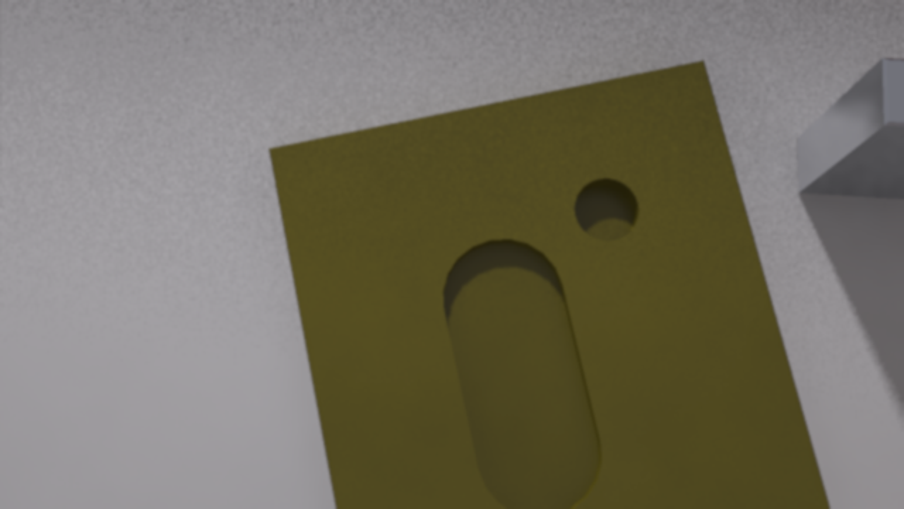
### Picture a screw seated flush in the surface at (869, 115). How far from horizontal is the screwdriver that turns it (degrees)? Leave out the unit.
0

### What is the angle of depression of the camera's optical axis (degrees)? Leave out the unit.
78

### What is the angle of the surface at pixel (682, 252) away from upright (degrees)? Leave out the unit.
90

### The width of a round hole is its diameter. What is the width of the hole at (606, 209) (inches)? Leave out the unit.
0.8

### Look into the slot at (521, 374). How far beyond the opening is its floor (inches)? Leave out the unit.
0.2

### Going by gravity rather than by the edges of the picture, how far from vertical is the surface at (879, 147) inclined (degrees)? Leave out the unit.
0

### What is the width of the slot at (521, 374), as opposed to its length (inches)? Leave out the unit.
1.4

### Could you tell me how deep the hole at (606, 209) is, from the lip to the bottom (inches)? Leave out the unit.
0.3

